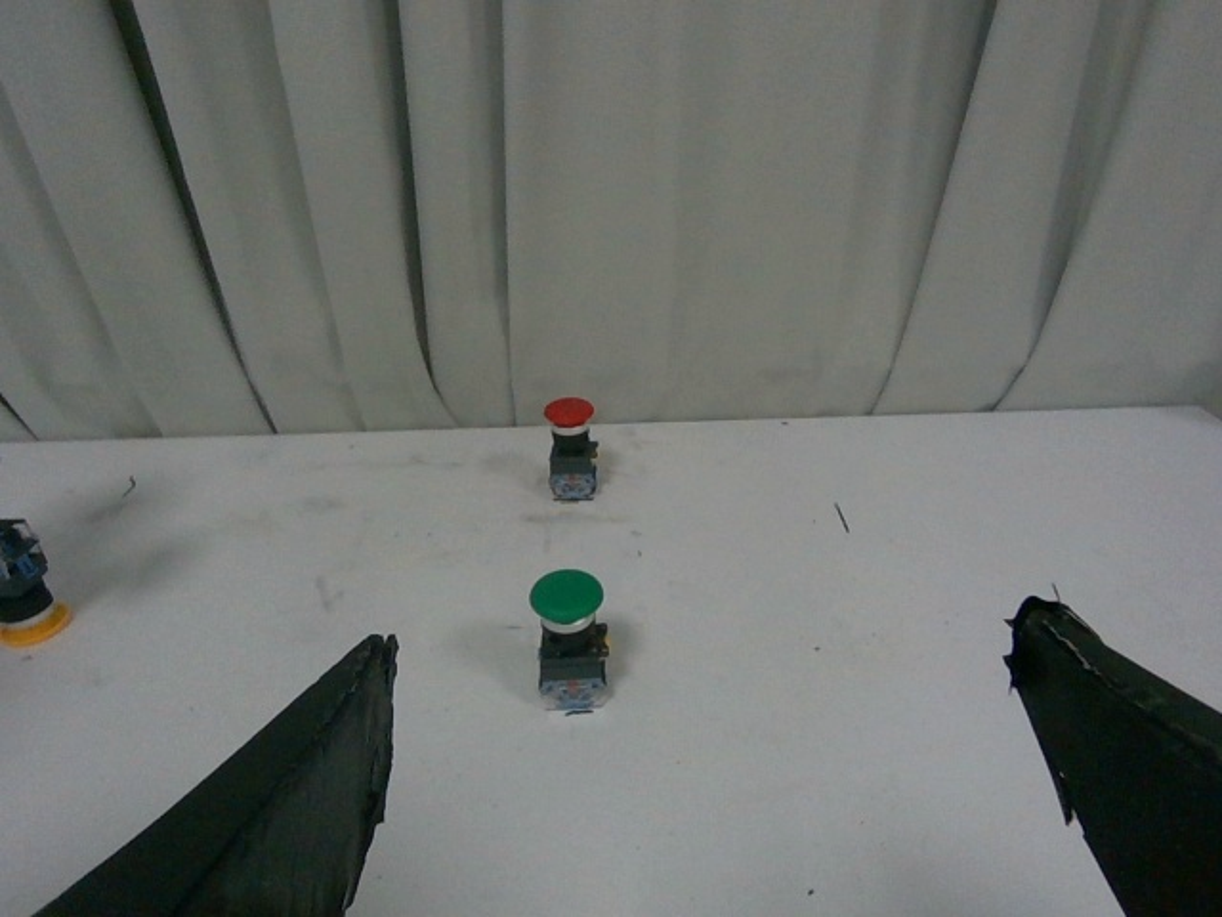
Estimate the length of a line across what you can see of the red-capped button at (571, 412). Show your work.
Physical size ≈ 3.6 cm
Endpoints: (545, 412), (592, 412)
Size in pixels = 592 - 545 = 47 px
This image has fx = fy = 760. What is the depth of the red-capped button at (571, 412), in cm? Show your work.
Distance = focal length · physical size / size in pixels = 760 · 3.6 / 47 = 58.2 cm
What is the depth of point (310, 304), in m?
0.629
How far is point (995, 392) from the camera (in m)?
0.695
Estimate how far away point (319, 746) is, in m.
0.078
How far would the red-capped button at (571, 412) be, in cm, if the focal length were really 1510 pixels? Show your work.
Distance = focal length · physical size / size in pixels = 1510 · 3.6 / 47 = 115.7 cm
